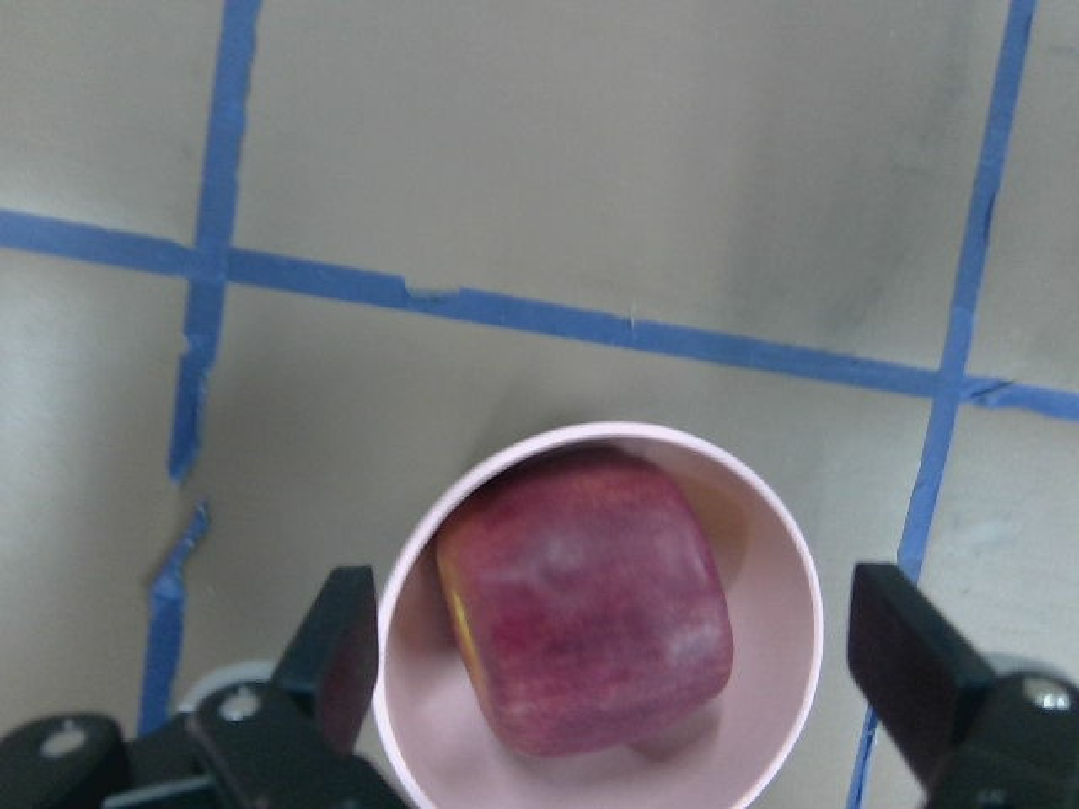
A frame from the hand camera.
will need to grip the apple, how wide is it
~6.7 centimetres

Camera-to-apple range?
~19.0 centimetres

